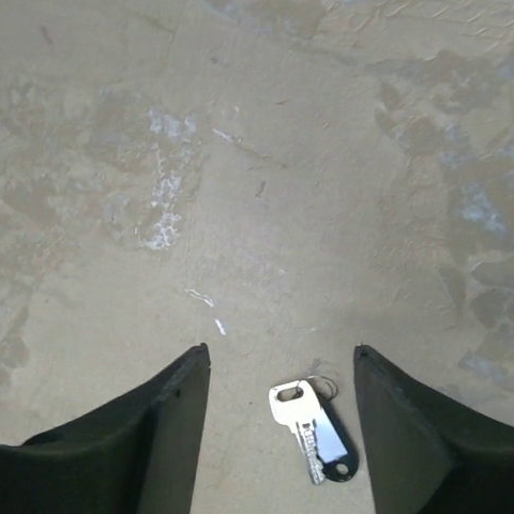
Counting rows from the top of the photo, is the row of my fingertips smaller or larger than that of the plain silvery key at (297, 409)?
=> smaller
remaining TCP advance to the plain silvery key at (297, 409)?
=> 25 millimetres
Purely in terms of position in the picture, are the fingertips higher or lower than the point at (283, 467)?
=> higher
